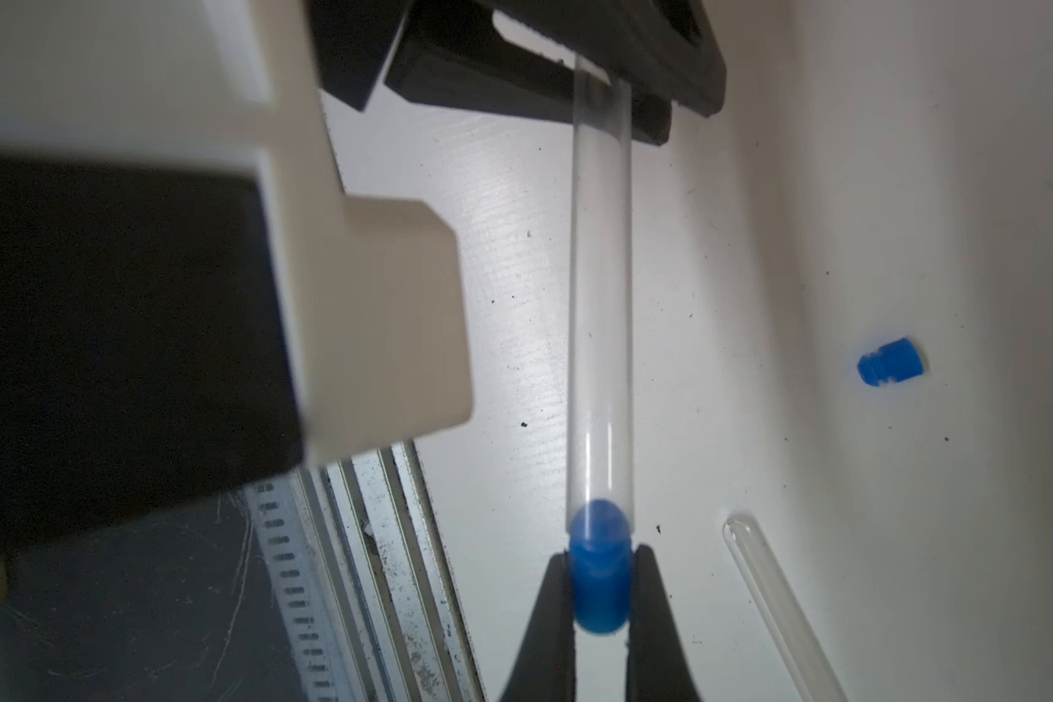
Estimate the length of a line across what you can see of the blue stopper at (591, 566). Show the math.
Physical span ≈ 1.3 cm
Opposite edges: (568, 566), (631, 566)
Apparent span = 631 - 568 = 63 px
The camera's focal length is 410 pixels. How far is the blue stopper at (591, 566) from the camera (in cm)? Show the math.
Distance = focal length * physical span / apparent span = 410 * 1.3 / 63 = 8.5 cm
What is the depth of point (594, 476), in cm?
8.6
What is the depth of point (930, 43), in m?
0.170
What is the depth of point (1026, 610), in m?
0.190
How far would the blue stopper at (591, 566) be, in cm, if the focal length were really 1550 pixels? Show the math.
Distance = focal length * physical span / apparent span = 1550 * 1.3 / 63 = 32.0 cm
